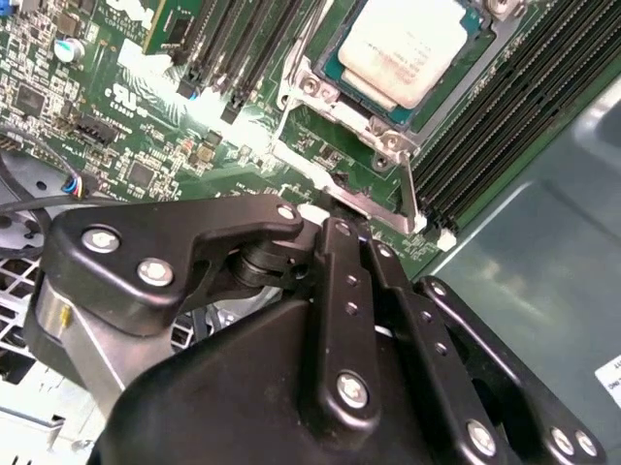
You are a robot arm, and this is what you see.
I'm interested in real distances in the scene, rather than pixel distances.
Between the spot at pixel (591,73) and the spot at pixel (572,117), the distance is 2.0 centimetres.
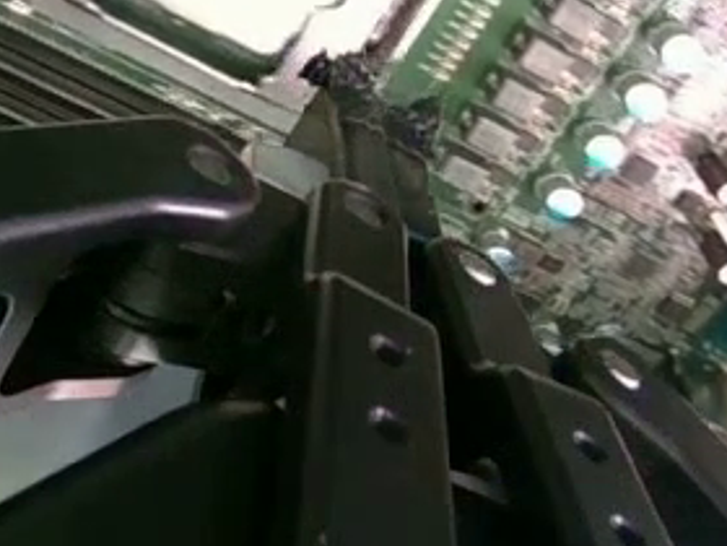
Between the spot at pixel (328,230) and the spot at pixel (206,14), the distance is 10.8 centimetres.
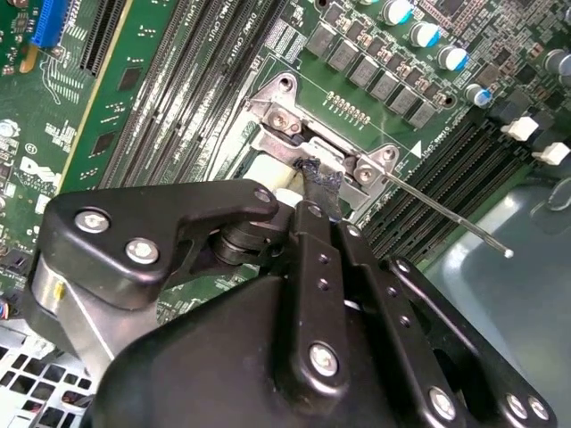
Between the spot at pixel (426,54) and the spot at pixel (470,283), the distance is 10.7 centimetres.
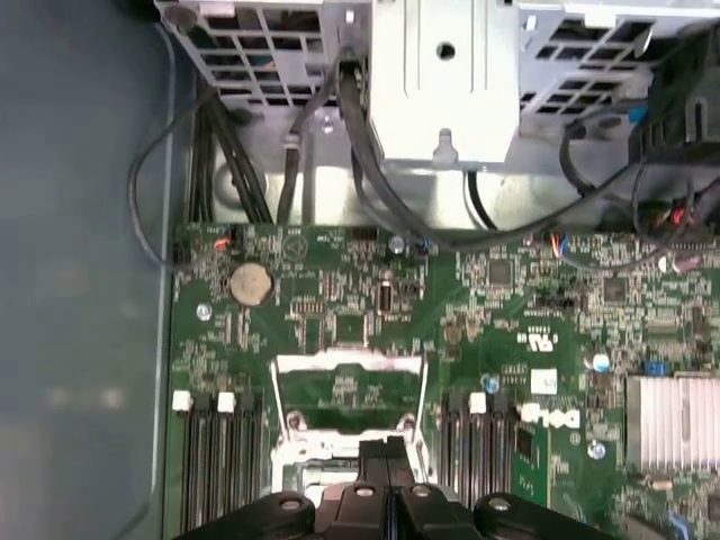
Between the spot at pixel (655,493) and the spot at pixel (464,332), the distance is 12.2 centimetres.
